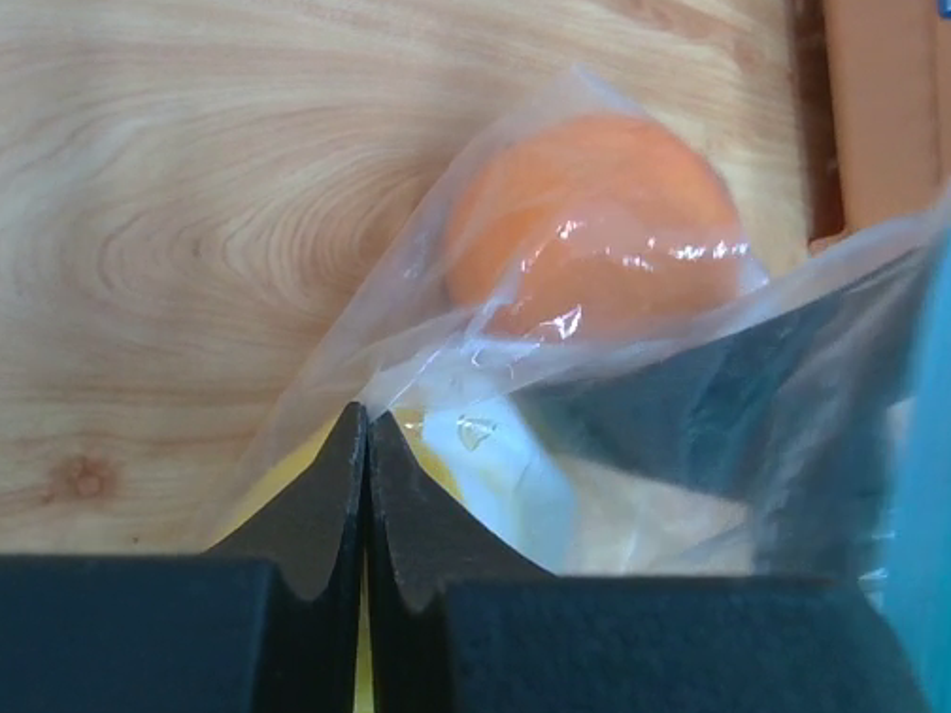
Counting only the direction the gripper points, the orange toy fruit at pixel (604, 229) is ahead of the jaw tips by 66 millimeters.
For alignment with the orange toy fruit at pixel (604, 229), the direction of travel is right.
